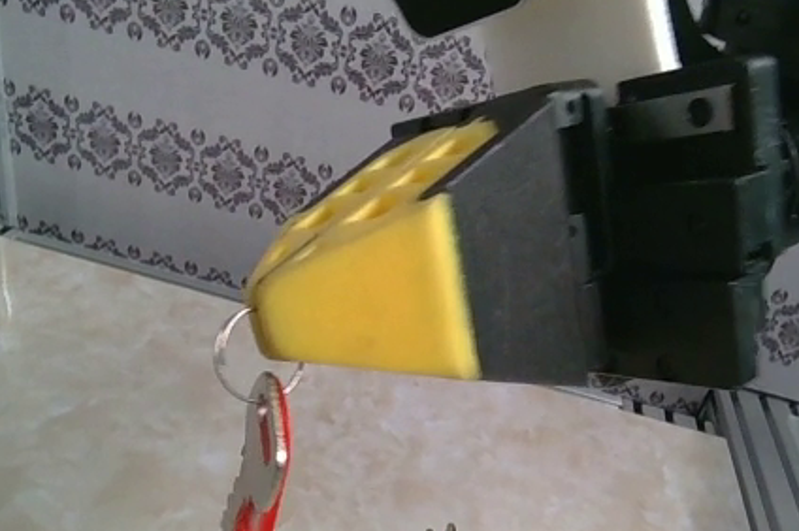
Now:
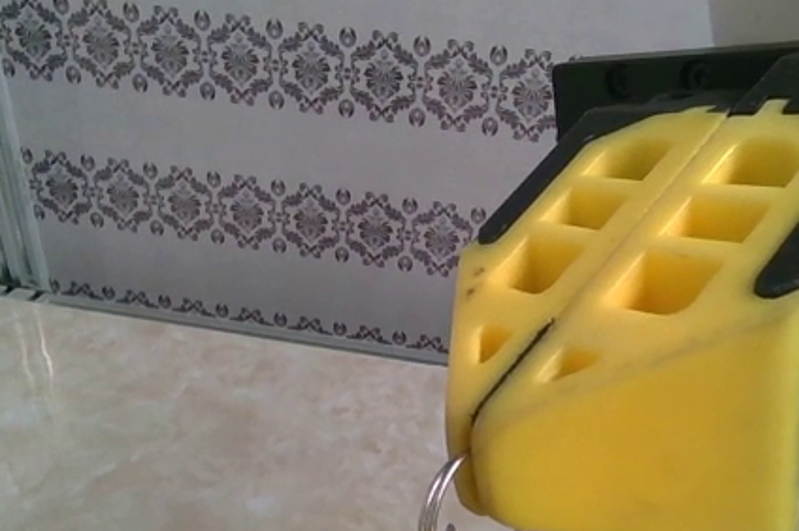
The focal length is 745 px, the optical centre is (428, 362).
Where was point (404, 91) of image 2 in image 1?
[397, 76]
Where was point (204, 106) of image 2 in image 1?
[197, 63]
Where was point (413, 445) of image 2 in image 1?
[366, 420]
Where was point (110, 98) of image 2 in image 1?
[102, 43]
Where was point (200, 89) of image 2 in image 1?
[195, 46]
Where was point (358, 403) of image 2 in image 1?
[318, 375]
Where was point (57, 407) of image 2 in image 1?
[18, 344]
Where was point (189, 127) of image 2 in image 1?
[179, 82]
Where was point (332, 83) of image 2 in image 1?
[327, 59]
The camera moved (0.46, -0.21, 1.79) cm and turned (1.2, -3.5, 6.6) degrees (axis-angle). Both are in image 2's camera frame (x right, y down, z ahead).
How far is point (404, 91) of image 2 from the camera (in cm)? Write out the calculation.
Same point in image 1: (397, 76)
Lens distortion: small
With the camera's turn undone = (397, 76) rotated by (-1.2, 3.5, -6.6) degrees = (411, 97)
Parallax in x = 411 - 404 = 7 px, too small to triangulate
Depth by eye ~ 59.3 cm
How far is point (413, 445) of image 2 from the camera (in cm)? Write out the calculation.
Same point in image 1: (366, 420)
Lens distortion: small
With the camera's turn undone = (366, 420) rotated by (-1.2, 3.5, -6.6) degrees = (419, 440)
Parallax in x = 419 - 413 = 6 px, too small to triangulate
Depth by eye ~ 53.2 cm
